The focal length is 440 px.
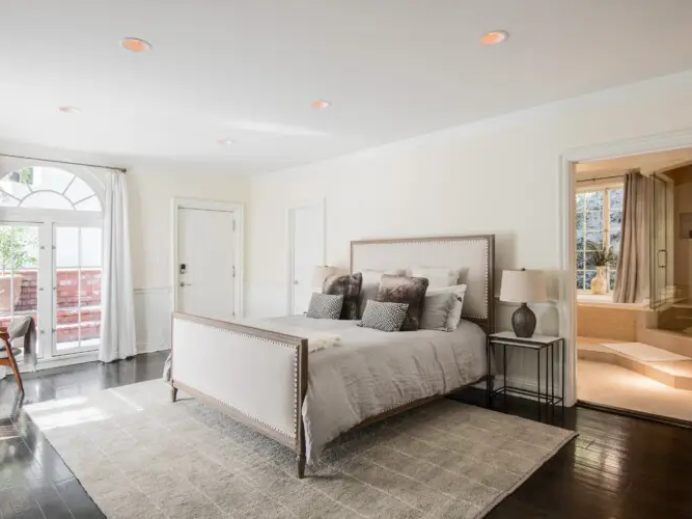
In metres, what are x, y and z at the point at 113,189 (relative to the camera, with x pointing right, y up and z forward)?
(-2.83, 0.85, 5.44)

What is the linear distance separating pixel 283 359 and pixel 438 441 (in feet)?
3.95

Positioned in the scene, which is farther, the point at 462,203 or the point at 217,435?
the point at 462,203

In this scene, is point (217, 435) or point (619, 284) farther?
point (619, 284)

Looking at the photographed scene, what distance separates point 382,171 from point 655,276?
381cm

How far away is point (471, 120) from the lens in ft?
13.5

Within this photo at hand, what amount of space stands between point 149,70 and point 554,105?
3.10m

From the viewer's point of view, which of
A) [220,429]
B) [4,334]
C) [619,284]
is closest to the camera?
[220,429]

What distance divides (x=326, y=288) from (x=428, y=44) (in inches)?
99.5

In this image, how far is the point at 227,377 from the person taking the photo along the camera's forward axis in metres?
3.06

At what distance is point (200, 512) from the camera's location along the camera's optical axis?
7.02 feet

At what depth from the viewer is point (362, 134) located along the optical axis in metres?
4.53

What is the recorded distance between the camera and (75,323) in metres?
5.30

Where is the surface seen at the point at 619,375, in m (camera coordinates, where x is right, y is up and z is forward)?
(2.81, -1.18, 4.53)

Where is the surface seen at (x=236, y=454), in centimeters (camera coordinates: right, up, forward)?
(-68, -121, 276)

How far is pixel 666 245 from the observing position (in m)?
5.59

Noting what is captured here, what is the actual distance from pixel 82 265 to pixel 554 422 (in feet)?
17.2

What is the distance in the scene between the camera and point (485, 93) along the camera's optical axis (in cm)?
344

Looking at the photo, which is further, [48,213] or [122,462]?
[48,213]

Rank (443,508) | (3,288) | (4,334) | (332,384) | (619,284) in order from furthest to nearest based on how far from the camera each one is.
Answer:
1. (619,284)
2. (3,288)
3. (4,334)
4. (332,384)
5. (443,508)

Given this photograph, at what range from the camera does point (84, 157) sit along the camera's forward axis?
17.3 ft

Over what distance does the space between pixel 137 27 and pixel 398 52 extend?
150 centimetres

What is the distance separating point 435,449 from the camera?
2795 millimetres
